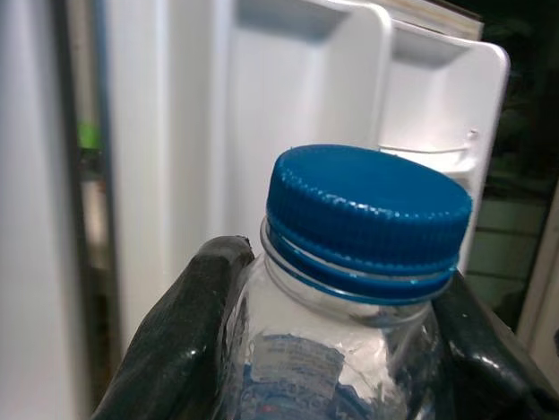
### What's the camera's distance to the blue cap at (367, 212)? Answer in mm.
53 millimetres.

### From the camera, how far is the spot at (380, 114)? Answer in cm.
29.2 centimetres.

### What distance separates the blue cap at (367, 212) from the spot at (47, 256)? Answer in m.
0.308 metres.

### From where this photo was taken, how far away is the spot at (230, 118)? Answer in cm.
28.7 centimetres.

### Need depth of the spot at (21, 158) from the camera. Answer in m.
0.264 metres.

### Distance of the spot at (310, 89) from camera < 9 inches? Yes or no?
No.

